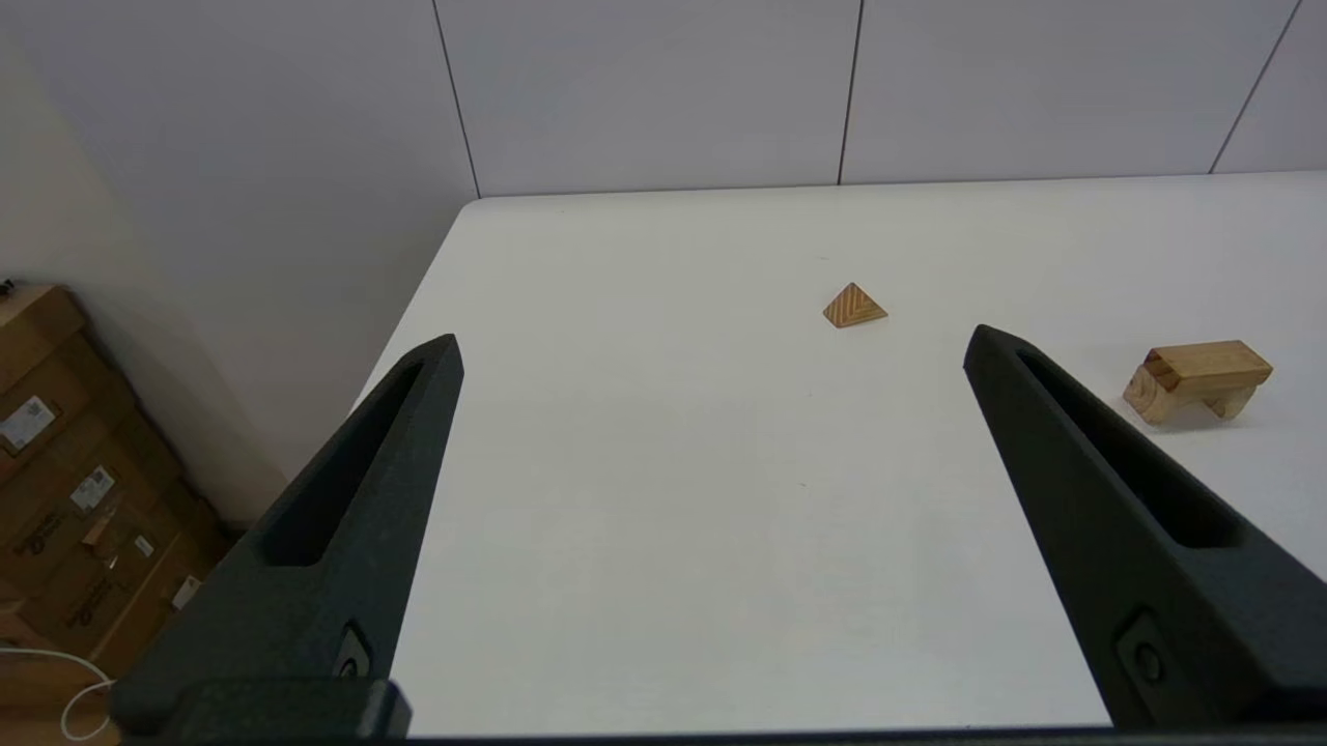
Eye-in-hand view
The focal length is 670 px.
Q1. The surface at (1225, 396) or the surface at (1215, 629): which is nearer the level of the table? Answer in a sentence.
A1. The surface at (1225, 396) is lower.

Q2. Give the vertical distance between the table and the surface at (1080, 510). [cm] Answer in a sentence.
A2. It's 24.7 cm up.

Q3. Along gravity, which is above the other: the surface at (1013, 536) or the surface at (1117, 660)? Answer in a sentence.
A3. It's the surface at (1117, 660).

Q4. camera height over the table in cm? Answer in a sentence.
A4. The camera is at 32.3 cm.

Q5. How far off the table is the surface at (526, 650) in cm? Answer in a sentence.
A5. Its height is 0.0 cm.

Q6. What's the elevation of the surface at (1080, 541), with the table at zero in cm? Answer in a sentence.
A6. Its height is 24.4 cm.

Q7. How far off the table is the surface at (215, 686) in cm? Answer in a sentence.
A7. Its height is 26.3 cm.

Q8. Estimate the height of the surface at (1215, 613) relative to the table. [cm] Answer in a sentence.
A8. Its height is 25.8 cm.

